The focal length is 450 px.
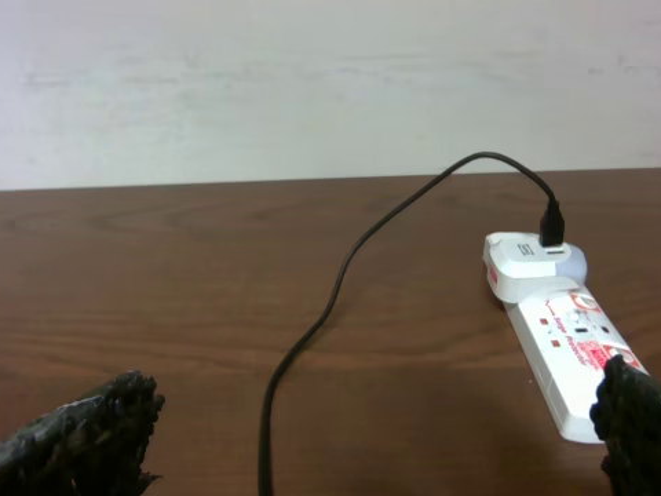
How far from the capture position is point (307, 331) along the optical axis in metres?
0.352

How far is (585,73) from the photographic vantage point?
0.523m

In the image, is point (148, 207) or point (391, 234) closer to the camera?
point (391, 234)

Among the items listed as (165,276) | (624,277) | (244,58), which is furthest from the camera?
(244,58)

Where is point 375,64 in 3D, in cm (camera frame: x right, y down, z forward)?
(5.5, -22.2, 53.6)

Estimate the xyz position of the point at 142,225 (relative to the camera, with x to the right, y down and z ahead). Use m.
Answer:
(-0.218, -0.027, 0.539)

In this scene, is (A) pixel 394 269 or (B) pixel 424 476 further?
(A) pixel 394 269

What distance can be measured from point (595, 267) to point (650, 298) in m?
0.054

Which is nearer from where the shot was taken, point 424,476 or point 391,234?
point 424,476

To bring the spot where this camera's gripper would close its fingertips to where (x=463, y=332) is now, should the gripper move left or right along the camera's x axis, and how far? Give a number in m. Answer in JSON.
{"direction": "right", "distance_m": 0.096}

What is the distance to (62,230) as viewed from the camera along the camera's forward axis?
1.786 ft

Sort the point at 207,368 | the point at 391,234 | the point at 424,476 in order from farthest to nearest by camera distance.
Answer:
the point at 391,234, the point at 207,368, the point at 424,476

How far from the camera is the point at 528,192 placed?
21.01 inches

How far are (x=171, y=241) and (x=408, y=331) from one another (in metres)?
0.289

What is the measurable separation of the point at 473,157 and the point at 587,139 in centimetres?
15.6

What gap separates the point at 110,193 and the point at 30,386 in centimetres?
34.9

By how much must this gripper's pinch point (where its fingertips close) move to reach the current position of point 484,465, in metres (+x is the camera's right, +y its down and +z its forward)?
(0.080, 0.088, 0.152)

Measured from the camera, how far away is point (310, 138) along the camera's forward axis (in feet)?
1.937

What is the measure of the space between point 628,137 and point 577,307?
377mm

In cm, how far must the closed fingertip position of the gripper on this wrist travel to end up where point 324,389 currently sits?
22.0

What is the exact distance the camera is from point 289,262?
44.5 cm

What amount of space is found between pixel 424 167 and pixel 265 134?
217mm

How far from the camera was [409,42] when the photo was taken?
52.0 cm

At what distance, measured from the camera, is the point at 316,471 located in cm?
25.5

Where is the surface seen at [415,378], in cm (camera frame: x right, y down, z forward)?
(5.9, 9.0, 30.6)

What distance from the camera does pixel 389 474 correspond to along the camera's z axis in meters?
0.248

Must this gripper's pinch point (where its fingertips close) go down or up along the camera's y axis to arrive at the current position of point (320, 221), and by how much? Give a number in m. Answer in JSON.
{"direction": "up", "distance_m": 0.065}
